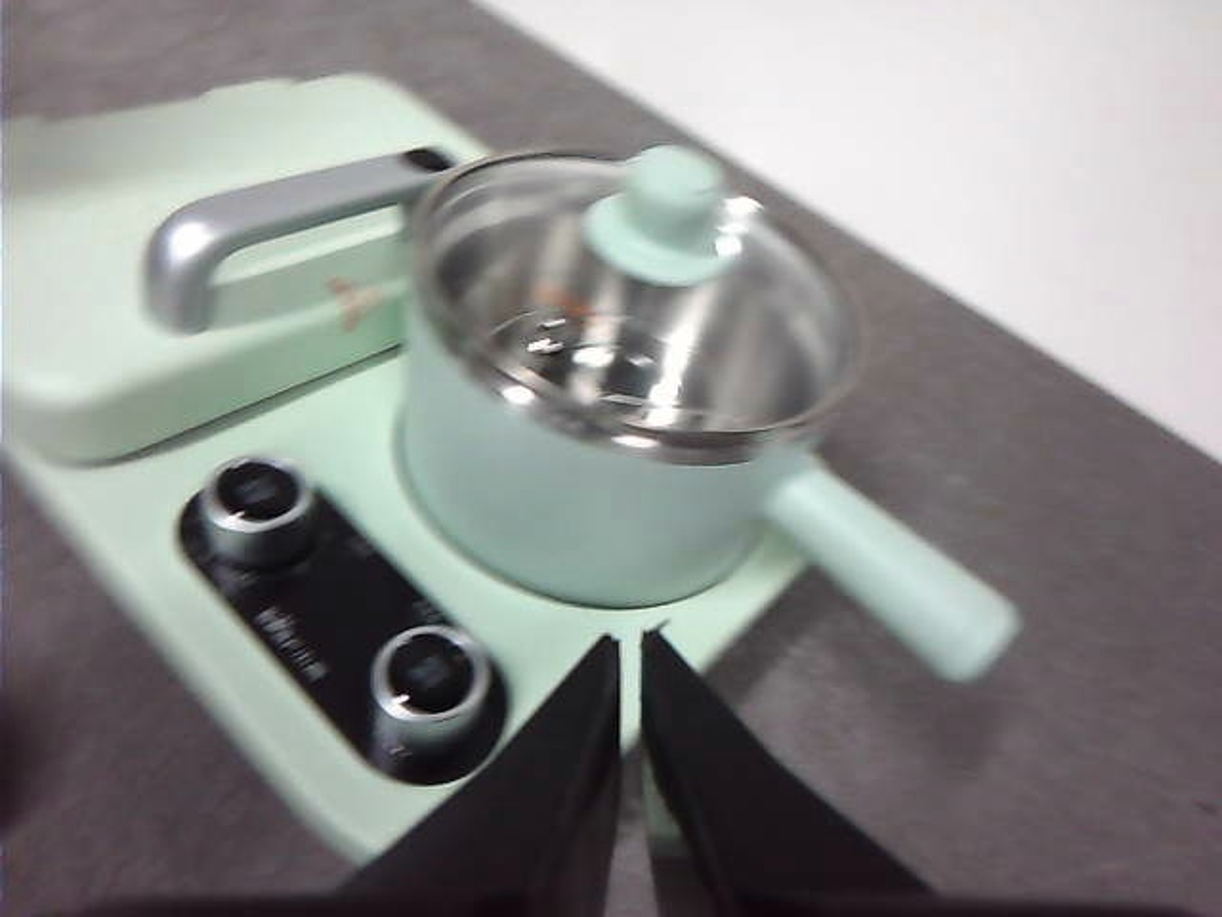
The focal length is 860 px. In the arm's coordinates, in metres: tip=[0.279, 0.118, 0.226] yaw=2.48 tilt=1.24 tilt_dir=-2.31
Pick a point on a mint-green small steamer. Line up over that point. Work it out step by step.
Mint-green small steamer: at (556, 497)
Going straight down, the gripper lands: below the picture
Error right in the picture: about -0.003 m
Error up in the picture: about 0.121 m
Picture right, in the arm's axes = (cos(yaw), sin(yaw)) = (cos(2.48), sin(2.48)) = (-0.789, 0.614)
Picture up, in the arm's axes = (-sin(yaw), cos(yaw)) = (-0.614, -0.789)
Move = error right * picture right + error up * picture up = -0.003 * (-0.789, 0.614) + 0.121 * (-0.614, -0.789) = (-0.072, -0.097) m
Target = tip + move = (0.279, 0.118) + (-0.072, -0.097) = (0.207, 0.021) m
Distance to move = sqrt((-0.072)^2 + (-0.097)^2) = 0.121 m
Already lined up (within 0.02 m)? 0.121 >= 0.02, so no
